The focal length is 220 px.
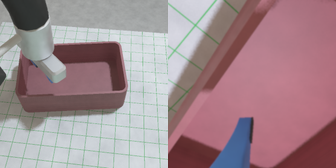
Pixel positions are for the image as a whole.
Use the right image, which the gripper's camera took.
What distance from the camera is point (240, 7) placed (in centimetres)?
17.7

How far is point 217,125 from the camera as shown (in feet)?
0.838

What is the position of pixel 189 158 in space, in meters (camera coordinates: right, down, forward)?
(-0.074, 0.089, 0.277)

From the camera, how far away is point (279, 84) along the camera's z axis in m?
0.214

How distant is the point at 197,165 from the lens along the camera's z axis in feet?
0.906

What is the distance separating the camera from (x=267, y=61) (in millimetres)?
200

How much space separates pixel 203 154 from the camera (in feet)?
0.950

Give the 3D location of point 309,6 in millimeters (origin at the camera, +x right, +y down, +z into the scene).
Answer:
(44, -58, 168)

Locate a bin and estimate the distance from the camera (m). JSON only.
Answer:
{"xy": [304, 91], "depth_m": 0.217}

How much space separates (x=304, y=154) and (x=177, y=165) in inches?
5.76

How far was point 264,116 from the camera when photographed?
24.1cm

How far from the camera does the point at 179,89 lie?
0.762 ft
